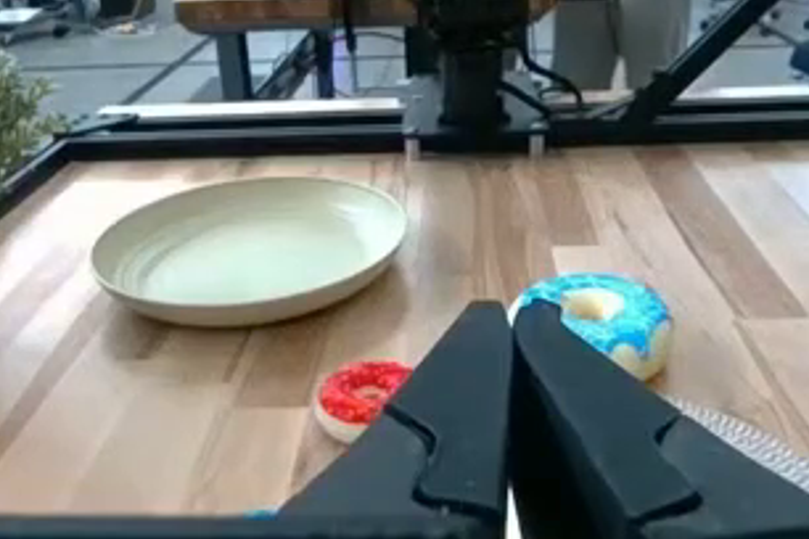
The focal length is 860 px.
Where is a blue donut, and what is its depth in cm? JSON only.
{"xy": [619, 321], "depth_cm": 42.3}
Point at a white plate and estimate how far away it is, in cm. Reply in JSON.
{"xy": [241, 254], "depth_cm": 58.0}
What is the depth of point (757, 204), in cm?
64.1
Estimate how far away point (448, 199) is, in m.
0.679
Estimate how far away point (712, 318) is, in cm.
48.4
